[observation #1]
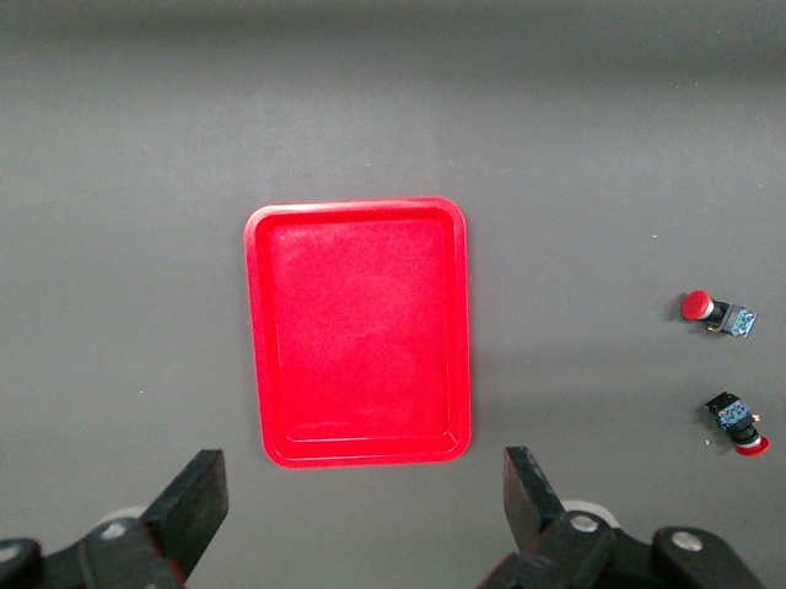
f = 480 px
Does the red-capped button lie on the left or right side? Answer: right
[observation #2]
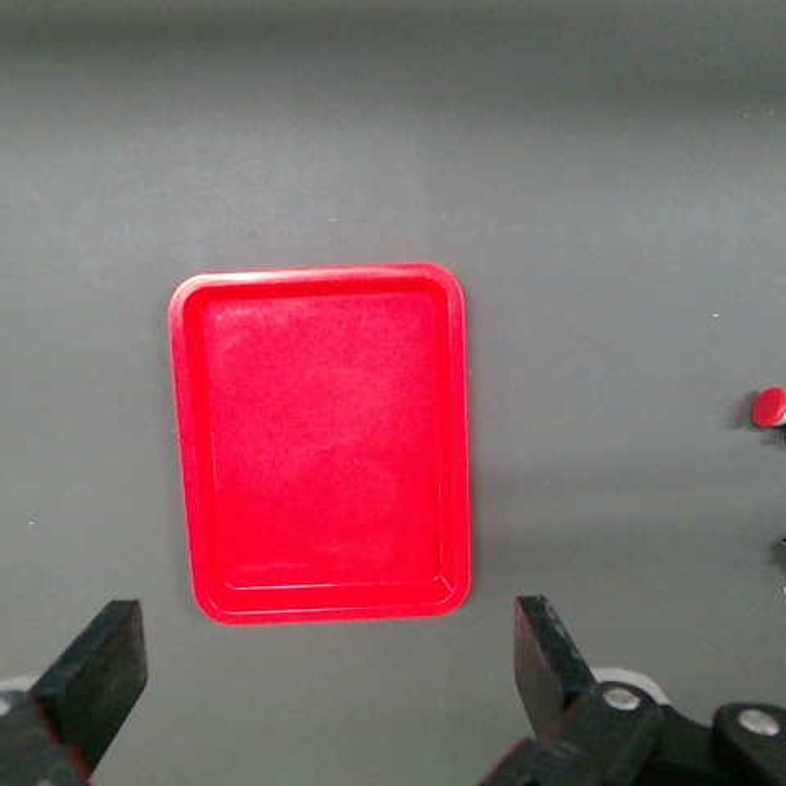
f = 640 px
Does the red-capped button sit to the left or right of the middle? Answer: right
